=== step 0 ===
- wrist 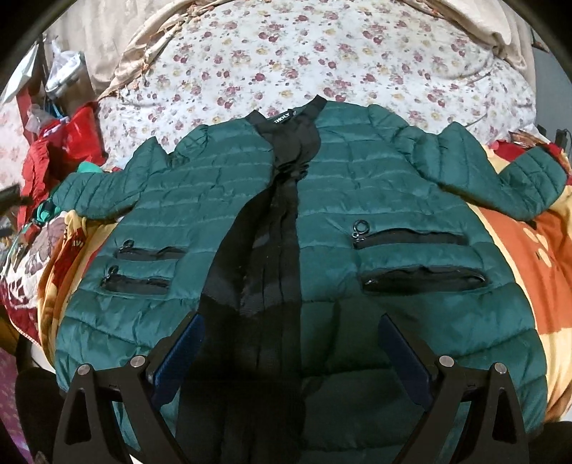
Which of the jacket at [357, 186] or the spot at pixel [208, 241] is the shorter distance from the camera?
the spot at pixel [208, 241]
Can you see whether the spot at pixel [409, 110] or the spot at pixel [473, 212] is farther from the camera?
the spot at pixel [409, 110]
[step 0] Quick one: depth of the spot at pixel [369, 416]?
8.6 centimeters
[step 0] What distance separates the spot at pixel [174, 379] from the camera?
7.4 centimeters
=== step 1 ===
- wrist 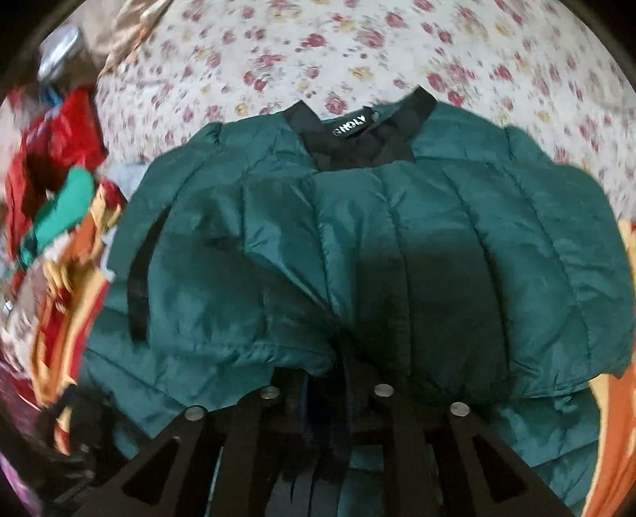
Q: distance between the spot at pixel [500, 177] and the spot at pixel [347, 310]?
19.0 centimeters
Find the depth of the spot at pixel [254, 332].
9.4 centimeters
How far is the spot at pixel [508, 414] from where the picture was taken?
9.1 centimeters
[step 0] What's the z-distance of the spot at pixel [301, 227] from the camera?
18.8 centimeters
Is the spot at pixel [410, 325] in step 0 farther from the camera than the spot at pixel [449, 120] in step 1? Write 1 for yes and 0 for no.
0
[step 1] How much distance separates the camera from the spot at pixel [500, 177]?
16.4 centimeters
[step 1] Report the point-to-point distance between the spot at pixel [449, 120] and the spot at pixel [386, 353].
22.6 centimeters
